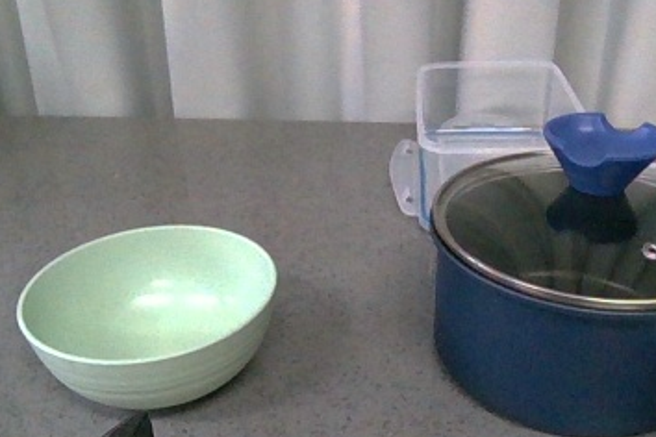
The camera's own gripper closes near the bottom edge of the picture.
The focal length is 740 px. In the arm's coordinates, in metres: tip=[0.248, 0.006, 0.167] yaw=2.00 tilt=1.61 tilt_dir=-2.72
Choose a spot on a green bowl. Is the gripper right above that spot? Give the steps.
Green bowl: at (145, 317)
Where the gripper would land: below the image
Gap right in the image ~ -0.157 m
Gap up in the image ~ 0.305 m
Image right, in the arm's axes = (cos(yaw), sin(yaw)) = (cos(2.00), sin(2.00)) = (-0.416, 0.909)
Image up, in the arm's axes = (-sin(yaw), cos(yaw)) = (-0.909, -0.416)
Move = gap right * image right + gap up * image up = -0.157 * (-0.416, 0.909) + 0.305 * (-0.909, -0.416) = (-0.212, -0.270) m
New position = tip + move = (0.248, 0.006) + (-0.212, -0.270) = (0.036, -0.264) m
Distance to move = sqrt((-0.212)**2 + (-0.270)**2) = 0.343 m
Lined up (within 0.02 m)? 0.343 >= 0.02, so no
